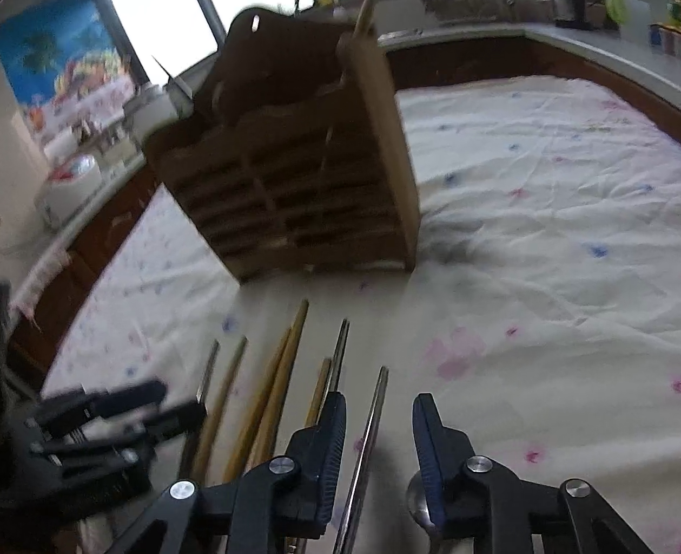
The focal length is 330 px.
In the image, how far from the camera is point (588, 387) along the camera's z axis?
104 millimetres

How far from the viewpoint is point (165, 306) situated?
0.265 meters

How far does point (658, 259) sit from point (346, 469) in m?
0.202

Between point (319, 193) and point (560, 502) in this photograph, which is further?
point (319, 193)

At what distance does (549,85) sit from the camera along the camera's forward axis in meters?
0.320

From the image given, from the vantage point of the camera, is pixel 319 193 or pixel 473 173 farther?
pixel 473 173

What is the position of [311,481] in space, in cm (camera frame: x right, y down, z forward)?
(-0.8, 4.8, 6.8)

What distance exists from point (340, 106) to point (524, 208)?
0.137 m

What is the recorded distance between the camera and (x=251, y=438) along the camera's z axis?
5.84 inches

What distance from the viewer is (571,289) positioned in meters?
0.138

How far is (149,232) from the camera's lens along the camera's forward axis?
0.435 m

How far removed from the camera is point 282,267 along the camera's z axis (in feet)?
0.721

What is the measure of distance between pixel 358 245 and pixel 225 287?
116 mm

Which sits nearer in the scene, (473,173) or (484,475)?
(484,475)

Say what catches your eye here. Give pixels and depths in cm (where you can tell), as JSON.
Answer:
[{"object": "spoon", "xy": [421, 508]}, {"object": "kitchen counter", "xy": [640, 58]}, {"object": "metal chopstick", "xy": [364, 464], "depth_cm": 12.1}]

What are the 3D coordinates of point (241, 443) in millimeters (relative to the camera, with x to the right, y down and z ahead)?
(-52, 81, 146)

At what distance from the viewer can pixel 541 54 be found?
64.4 centimetres

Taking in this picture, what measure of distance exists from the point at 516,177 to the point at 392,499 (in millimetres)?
226
